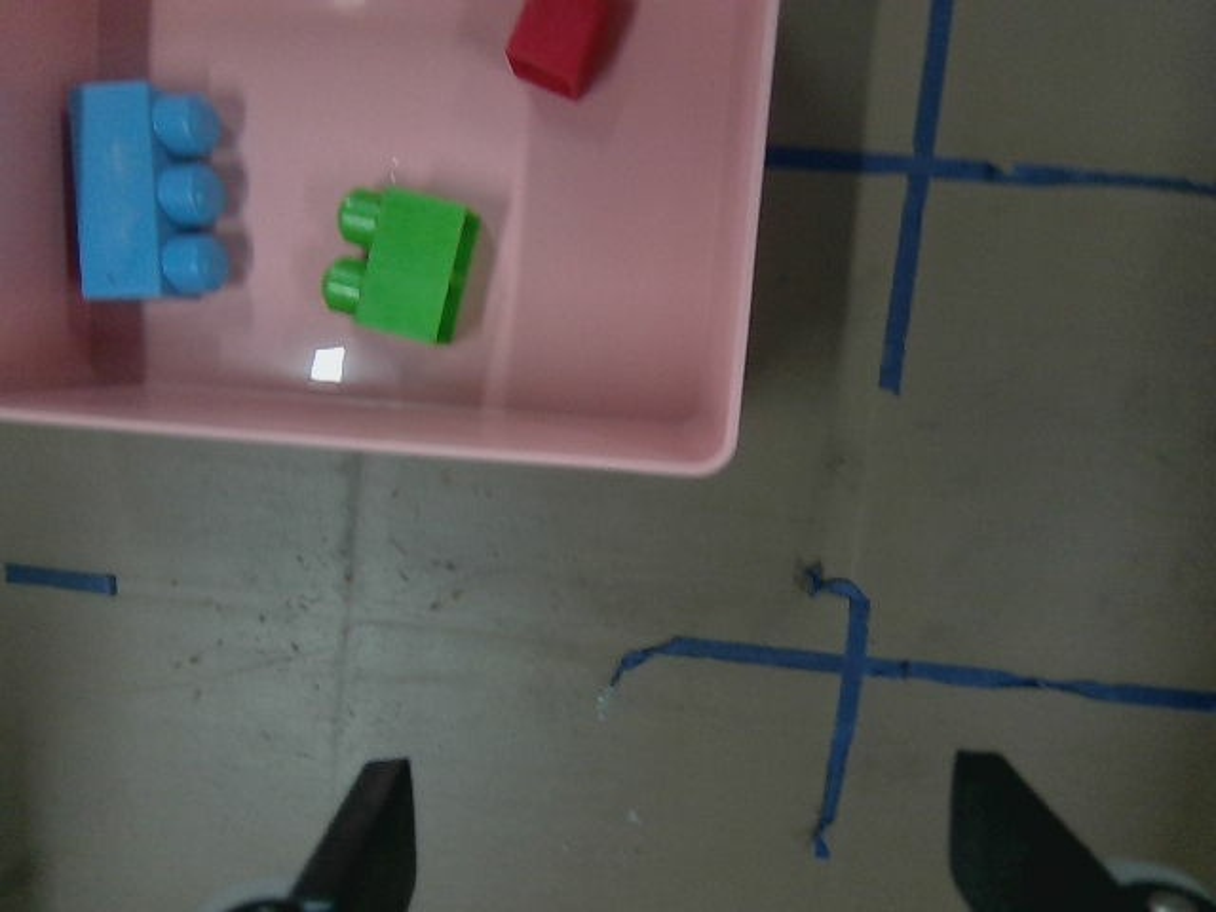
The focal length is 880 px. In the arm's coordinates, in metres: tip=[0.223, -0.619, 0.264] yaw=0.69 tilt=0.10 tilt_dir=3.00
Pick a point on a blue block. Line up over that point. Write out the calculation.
Blue block: at (149, 200)
Where the gripper would land: (676, 554)
Gap right in the picture ≈ -0.230 m
Gap up in the picture ≈ 0.167 m
Picture right, in the arm's axes = (cos(yaw), sin(yaw)) = (cos(0.69), sin(0.69)) = (0.771, 0.637)
Picture up, in the arm's axes = (-sin(yaw), cos(yaw)) = (-0.637, 0.771)
Move = gap right × picture right + gap up × picture up = -0.230 × (0.771, 0.637) + 0.167 × (-0.637, 0.771) = (-0.284, -0.018) m
New position = tip + move = (0.223, -0.619) + (-0.284, -0.018) = (-0.061, -0.637) m
Distance to move = √((-0.284)² + (-0.018)²) = 0.285 m
Lined up before moving (within 0.02 m)? 0.285 ≥ 0.02, so no
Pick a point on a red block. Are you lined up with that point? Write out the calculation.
Red block: at (555, 46)
Where the gripper would land: (676, 554)
Gap right in the picture ≈ -0.048 m
Gap up in the picture ≈ 0.226 m
Picture right, in the arm's axes = (cos(yaw), sin(yaw)) = (cos(0.69), sin(0.69)) = (0.771, 0.637)
Picture up, in the arm's axes = (-sin(yaw), cos(yaw)) = (-0.637, 0.771)
Move = gap right × picture right + gap up × picture up = -0.048 × (0.771, 0.637) + 0.226 × (-0.637, 0.771) = (-0.181, 0.144) m
New position = tip + move = (0.223, -0.619) + (-0.181, 0.144) = (0.042, -0.475) m
Distance to move = √((-0.181)² + 0.144²) = 0.231 m
Lined up (within 0.02 m)? 0.231 ≥ 0.02, so no
